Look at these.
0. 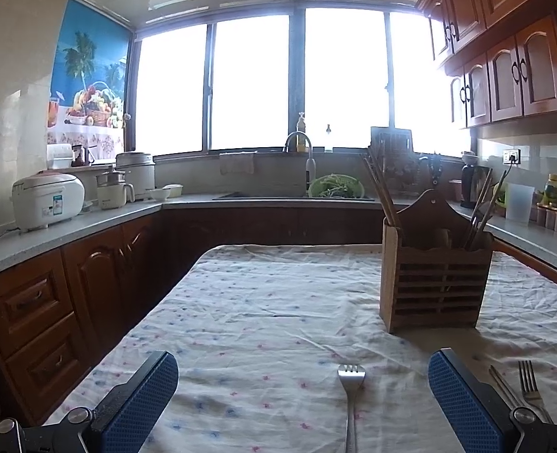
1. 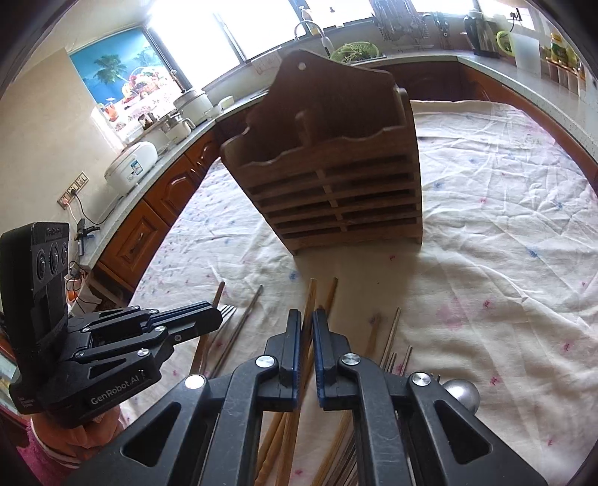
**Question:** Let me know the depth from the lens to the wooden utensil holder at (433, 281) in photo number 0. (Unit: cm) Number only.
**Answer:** 34.8

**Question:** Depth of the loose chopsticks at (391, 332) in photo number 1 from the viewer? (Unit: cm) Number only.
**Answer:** 16.2

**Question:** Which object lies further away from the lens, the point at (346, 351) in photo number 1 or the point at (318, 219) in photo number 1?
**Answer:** point at (318, 219) in photo number 1

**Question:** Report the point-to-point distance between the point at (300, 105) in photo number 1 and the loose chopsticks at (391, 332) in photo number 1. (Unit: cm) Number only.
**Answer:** 20.3

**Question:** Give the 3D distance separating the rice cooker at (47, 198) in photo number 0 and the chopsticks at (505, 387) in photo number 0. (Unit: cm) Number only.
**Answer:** 141.2

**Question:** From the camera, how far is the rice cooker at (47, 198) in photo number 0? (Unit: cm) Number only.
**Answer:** 96.5

